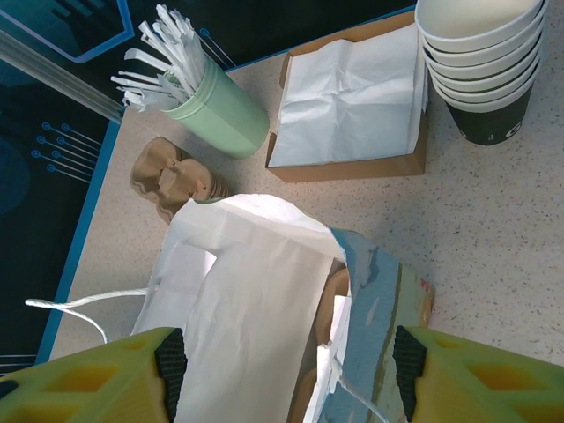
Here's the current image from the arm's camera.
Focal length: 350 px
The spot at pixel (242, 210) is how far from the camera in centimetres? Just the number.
24.1
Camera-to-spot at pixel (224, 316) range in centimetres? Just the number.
29.4
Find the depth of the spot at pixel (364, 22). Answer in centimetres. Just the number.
57.6
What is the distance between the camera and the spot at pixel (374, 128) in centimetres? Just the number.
43.2
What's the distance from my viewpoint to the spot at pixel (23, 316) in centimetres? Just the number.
76.8
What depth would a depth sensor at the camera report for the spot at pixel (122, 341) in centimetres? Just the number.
8.1
